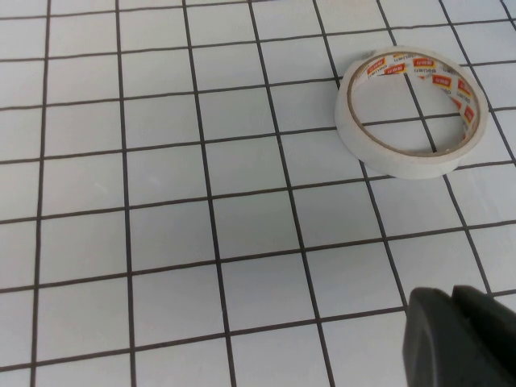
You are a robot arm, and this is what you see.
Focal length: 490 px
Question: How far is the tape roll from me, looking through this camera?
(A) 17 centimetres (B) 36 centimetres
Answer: (B) 36 centimetres

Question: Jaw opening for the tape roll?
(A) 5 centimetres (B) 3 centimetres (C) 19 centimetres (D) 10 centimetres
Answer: (D) 10 centimetres

